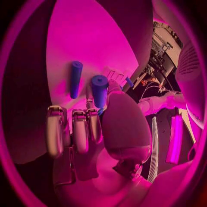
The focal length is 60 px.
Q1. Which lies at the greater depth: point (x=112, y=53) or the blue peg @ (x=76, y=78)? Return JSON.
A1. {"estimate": "point (x=112, y=53)"}

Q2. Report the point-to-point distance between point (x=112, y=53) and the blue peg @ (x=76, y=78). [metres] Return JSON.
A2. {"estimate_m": 0.084}

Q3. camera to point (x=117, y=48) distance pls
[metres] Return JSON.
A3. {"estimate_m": 0.098}

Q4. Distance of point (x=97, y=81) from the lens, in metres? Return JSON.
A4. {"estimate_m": 0.111}

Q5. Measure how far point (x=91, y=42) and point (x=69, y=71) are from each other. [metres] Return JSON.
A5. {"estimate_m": 0.046}

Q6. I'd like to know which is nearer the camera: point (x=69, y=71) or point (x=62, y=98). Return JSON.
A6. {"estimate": "point (x=69, y=71)"}

